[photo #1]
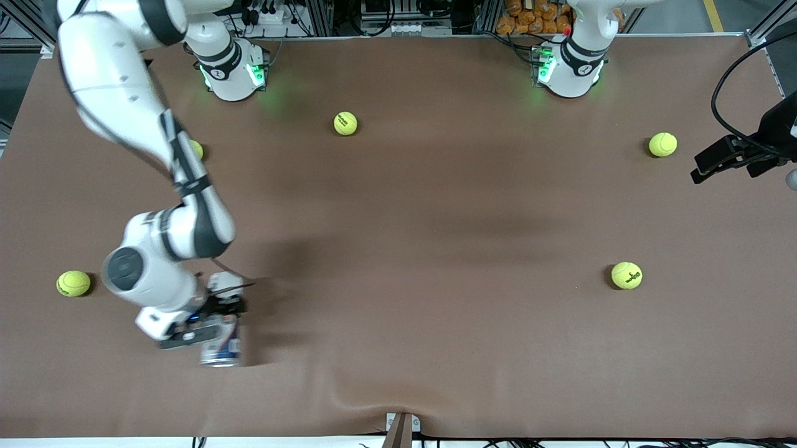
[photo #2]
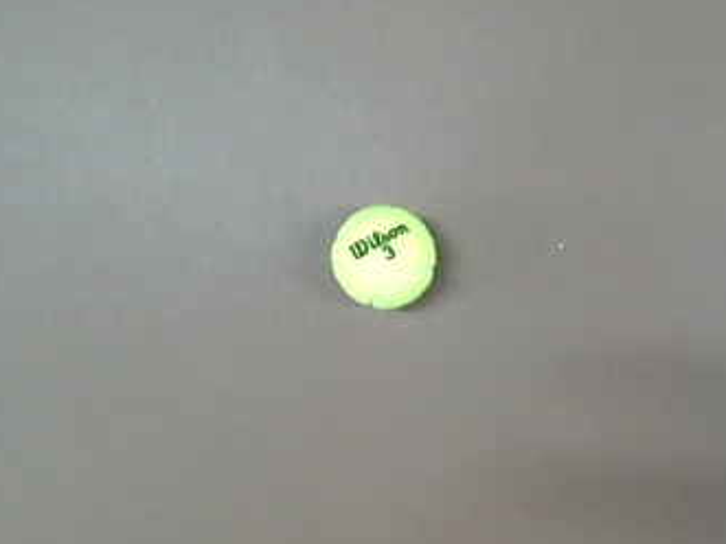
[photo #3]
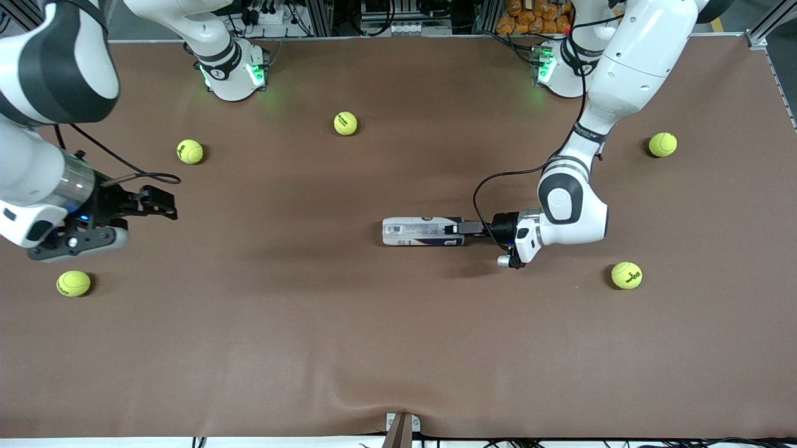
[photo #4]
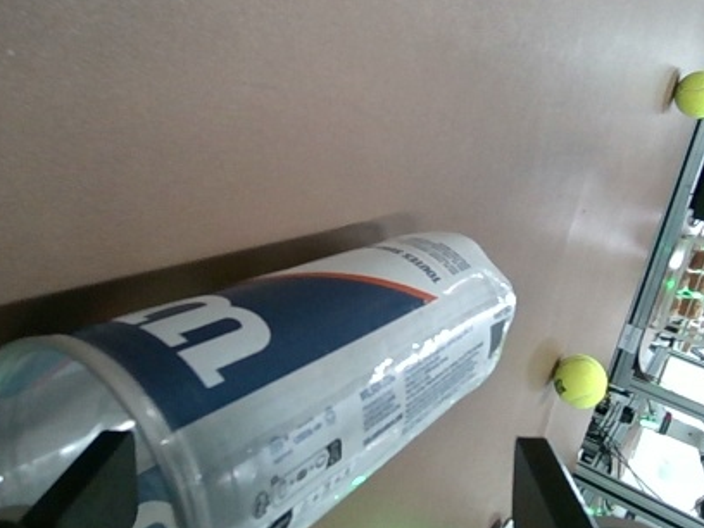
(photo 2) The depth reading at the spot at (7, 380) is 26 in.
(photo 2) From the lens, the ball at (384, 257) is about 22 in away.
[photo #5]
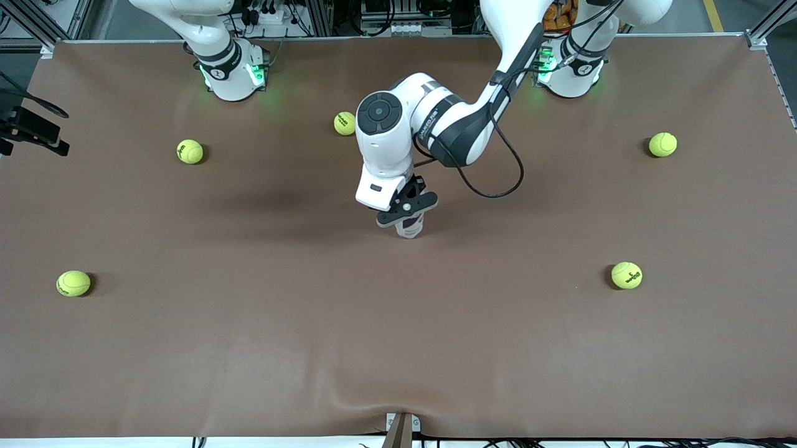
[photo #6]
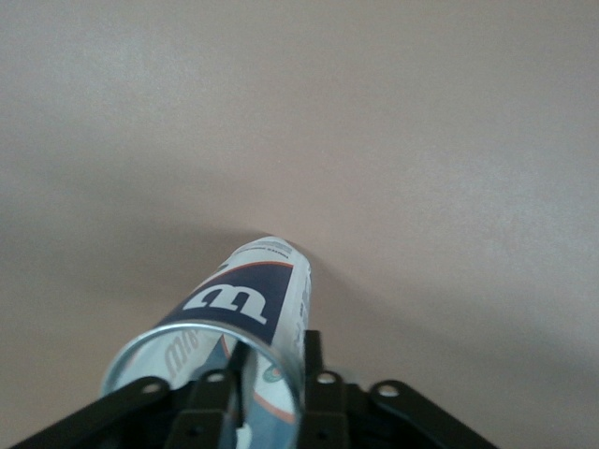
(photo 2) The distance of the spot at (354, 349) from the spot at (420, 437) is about 3 in.
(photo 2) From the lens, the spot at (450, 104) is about 24 in away.
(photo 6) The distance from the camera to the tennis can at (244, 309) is 6 in.
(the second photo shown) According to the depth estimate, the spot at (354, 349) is 24 in from the camera.
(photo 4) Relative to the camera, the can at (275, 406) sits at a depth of 6 in.
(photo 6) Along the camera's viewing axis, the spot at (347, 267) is 13 in out.
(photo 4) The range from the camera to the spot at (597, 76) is 22 in.
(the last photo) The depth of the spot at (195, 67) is 13 in.
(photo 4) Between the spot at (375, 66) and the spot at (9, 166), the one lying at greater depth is the spot at (375, 66).
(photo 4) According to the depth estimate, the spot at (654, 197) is 46 in from the camera.
